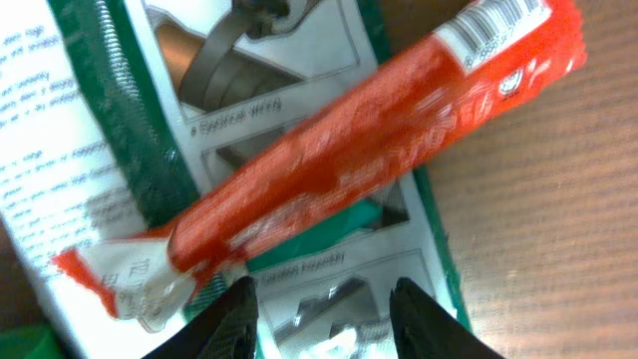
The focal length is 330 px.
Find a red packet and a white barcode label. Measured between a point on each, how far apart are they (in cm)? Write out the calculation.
Red packet: at (479, 68), depth: about 7.2 cm
White barcode label: at (492, 23), depth: about 7.0 cm
Difference across the image: about 1.0 cm
Depth difference = 7.2 - 7.0 = 0.2 cm
Distance = sqrt(difference across the image^2 + depth difference^2) = sqrt(1.0^2 + 0.2^2) = 1.0 cm
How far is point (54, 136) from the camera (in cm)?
9.1
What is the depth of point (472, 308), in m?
0.106
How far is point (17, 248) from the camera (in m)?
0.104
